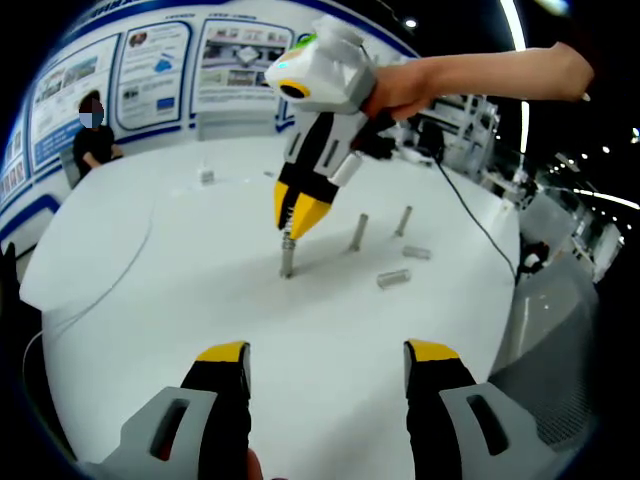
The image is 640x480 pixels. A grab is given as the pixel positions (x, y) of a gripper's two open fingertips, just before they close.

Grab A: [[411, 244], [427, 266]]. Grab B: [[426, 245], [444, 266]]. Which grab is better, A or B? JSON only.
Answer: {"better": "A", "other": "misses"}

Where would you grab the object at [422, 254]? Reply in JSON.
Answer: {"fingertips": [[414, 245], [423, 265]]}

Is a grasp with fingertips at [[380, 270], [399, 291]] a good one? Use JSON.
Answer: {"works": true}

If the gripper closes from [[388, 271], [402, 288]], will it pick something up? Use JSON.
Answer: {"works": true}

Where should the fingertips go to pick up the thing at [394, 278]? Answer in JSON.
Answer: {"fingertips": [[388, 271], [401, 288]]}

